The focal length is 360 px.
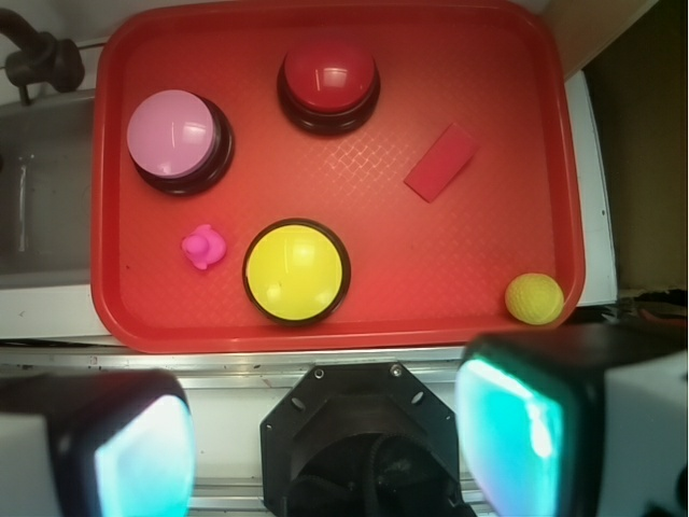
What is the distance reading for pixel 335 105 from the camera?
27.5cm

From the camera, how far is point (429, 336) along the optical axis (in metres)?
0.280

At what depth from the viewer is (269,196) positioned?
0.979 feet

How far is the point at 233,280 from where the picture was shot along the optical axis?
29.3 centimetres

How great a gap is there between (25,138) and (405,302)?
14.84 inches

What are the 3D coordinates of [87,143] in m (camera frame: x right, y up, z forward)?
(-0.215, 0.108, 0.305)

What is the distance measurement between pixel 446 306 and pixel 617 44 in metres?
0.270

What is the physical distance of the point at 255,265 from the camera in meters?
0.262

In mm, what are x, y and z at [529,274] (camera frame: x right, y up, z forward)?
(163, -8, 282)

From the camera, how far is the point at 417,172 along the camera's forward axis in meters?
0.298

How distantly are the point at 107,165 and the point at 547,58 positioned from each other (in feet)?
1.296

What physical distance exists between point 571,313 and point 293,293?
0.242 metres

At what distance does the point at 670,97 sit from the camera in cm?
23.2

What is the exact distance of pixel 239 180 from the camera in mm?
299

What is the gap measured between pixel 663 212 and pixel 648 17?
0.152 metres

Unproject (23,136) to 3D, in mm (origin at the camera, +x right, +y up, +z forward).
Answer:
(-284, 119, 305)

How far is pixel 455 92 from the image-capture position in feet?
1.006

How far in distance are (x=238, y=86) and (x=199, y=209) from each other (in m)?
0.113
